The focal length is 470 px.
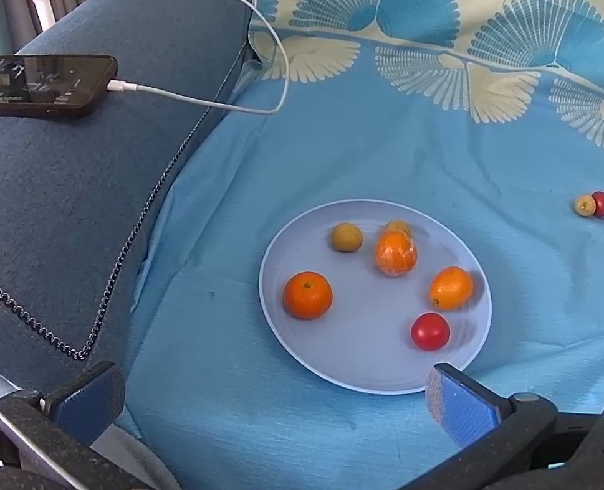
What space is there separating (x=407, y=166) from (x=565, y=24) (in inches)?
15.52

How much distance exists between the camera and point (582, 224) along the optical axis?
0.459m

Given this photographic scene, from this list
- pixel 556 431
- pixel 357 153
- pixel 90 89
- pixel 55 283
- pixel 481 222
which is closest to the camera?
pixel 556 431

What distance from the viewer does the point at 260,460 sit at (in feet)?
0.963

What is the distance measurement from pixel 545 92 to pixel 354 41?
0.302m

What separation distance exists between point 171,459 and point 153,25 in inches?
15.71

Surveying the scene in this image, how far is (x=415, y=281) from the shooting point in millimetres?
392

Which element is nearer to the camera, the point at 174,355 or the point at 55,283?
the point at 55,283

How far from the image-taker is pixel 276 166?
48.8 cm

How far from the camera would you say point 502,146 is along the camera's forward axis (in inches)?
21.10

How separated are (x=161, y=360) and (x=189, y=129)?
248 millimetres

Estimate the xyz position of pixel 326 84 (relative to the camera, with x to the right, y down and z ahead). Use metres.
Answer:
(0.035, -0.217, 0.603)

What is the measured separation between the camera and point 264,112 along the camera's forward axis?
0.544m

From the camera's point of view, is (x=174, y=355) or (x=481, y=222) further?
(x=481, y=222)

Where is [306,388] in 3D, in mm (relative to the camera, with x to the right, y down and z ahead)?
(4, 104, 326)

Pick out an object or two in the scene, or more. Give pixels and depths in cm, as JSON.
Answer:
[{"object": "blue sheet", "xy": [354, 150], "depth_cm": 50.9}, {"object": "wrapped mandarin", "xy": [396, 254], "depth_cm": 38.0}, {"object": "kumquat", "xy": [450, 287], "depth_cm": 36.5}, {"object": "yellowish fruit", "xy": [346, 236], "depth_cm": 40.5}, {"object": "red tomato", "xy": [430, 331], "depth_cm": 34.2}]

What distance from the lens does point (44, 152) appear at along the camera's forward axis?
0.922 feet

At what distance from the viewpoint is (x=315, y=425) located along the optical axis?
0.306m
